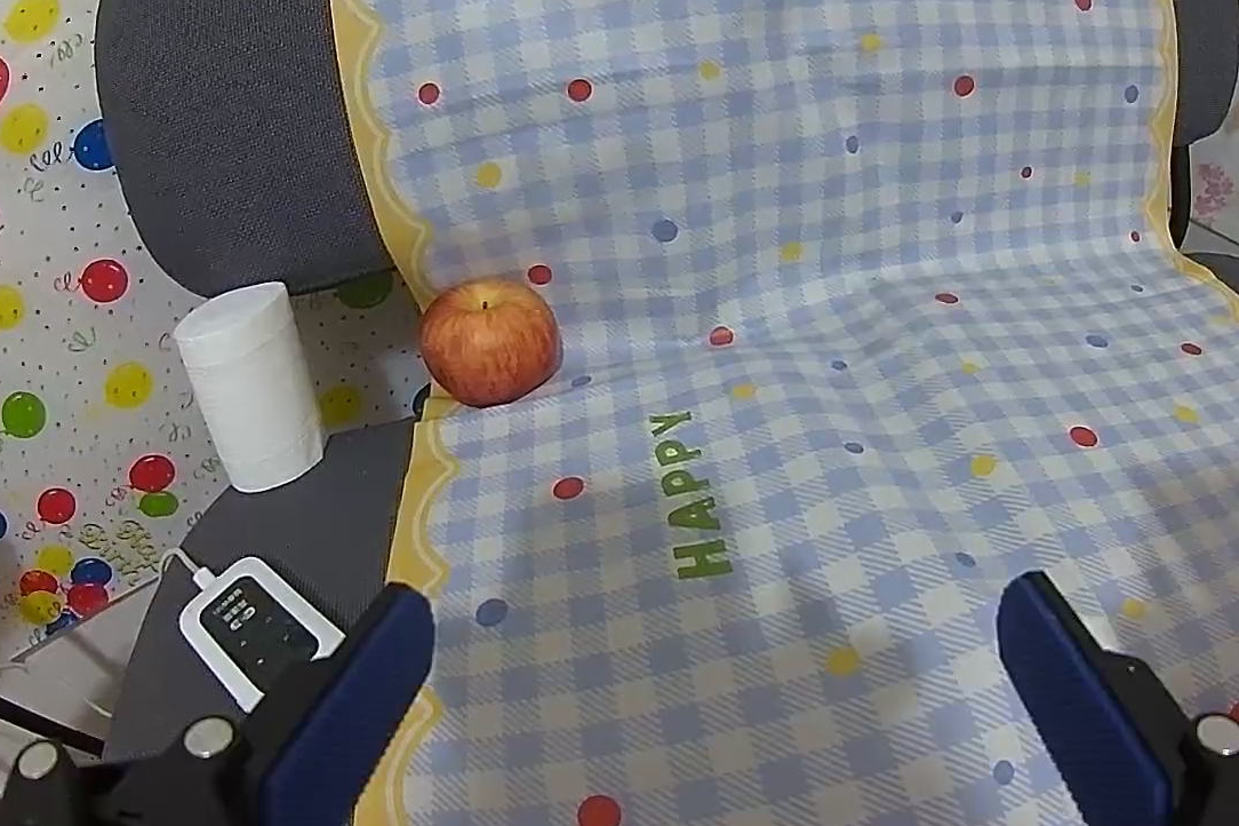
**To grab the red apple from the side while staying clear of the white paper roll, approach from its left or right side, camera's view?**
right

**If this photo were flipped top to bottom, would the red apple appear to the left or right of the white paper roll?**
right

